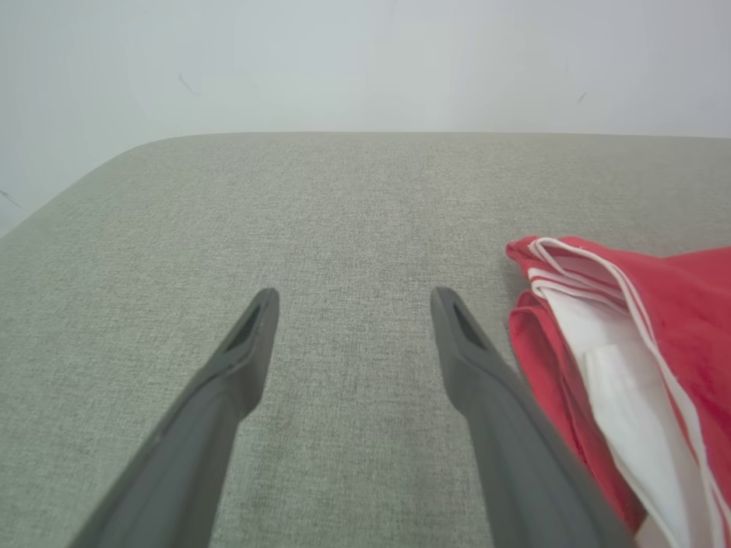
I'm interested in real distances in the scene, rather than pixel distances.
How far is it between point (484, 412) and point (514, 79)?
0.59 meters

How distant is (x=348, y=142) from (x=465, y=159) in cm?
11.7

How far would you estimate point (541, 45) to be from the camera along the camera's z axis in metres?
0.52

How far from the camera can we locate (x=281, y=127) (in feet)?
1.95

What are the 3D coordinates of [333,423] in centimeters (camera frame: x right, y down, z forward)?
(-1.3, 6.3, 15.3)

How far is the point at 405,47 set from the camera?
52.8cm

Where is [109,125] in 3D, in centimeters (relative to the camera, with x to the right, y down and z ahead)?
(-42.1, -24.5, 59.8)

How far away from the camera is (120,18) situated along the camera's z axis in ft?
1.68

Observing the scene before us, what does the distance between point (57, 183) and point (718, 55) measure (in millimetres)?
1066

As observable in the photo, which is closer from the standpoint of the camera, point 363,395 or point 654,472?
point 654,472

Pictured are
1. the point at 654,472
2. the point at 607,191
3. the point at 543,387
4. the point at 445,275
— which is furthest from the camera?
the point at 607,191

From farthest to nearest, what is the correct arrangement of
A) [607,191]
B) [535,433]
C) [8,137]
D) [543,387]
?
[8,137] → [607,191] → [543,387] → [535,433]

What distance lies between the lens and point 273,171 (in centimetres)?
32.4

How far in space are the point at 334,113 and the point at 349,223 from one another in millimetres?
393

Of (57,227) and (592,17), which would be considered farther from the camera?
(592,17)

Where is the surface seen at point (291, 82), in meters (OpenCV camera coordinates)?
(-0.109, -0.284, 0.557)

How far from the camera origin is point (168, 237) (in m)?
0.25

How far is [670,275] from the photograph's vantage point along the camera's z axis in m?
0.18

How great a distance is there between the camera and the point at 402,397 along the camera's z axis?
16.0cm

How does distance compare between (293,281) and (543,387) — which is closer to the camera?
(543,387)

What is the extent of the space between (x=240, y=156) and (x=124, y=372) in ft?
0.80

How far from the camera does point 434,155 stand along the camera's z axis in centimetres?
34.2

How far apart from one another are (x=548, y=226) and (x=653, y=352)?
114 mm
